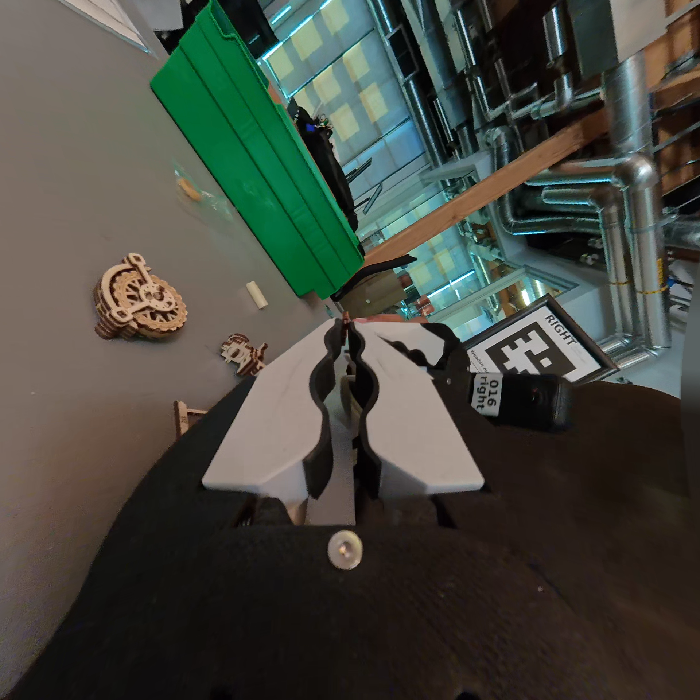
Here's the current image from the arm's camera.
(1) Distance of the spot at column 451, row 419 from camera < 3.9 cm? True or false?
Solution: false
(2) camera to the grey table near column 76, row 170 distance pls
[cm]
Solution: Looks like 16.0 cm.
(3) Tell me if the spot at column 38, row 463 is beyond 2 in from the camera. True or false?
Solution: true
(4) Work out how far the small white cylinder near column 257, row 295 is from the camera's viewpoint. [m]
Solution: Somewhere near 0.274 m.
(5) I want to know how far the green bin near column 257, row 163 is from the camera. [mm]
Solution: About 326 mm.
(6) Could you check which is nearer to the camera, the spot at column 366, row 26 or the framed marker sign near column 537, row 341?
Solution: Going with the framed marker sign near column 537, row 341.
